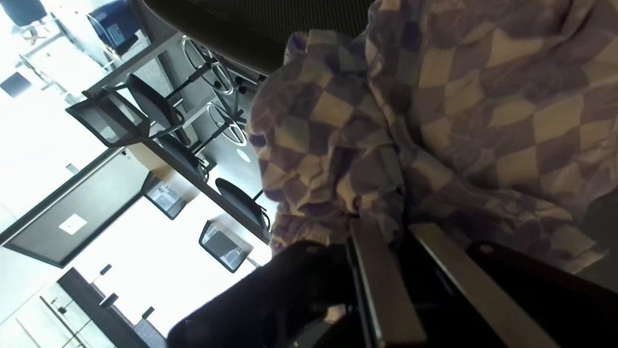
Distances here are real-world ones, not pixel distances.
- Distance (the spot at 120,325, the spot at 407,181): 5.49 m
- line length the spot at 20,119 to the spot at 121,185: 1.18 m
- d(the spot at 212,312, the spot at 201,286): 4.98 m
- the spot at 89,241 vs the spot at 20,119 nearer camera: the spot at 20,119
- depth to the spot at 212,312: 0.09 m
- the spot at 201,286 camera depth: 4.65 m
- the spot at 121,185 z distance from camera: 4.22 m
- camera depth of the spot at 120,325: 4.62 m
